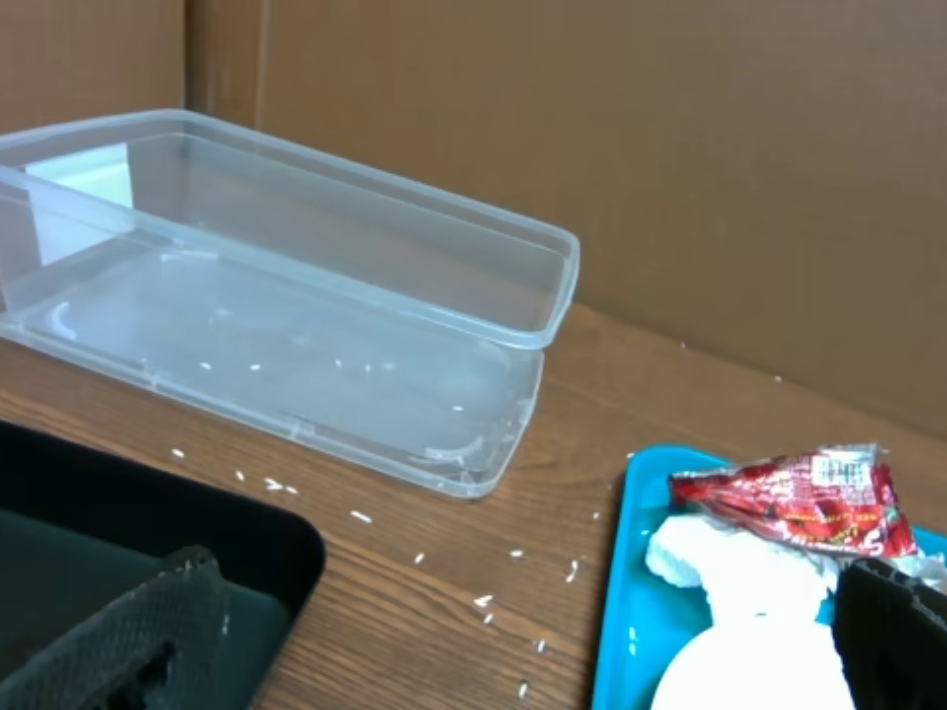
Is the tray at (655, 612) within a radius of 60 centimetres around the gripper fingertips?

Yes.

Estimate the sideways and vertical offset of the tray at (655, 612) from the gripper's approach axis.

6.2 centimetres right and 18.1 centimetres down.

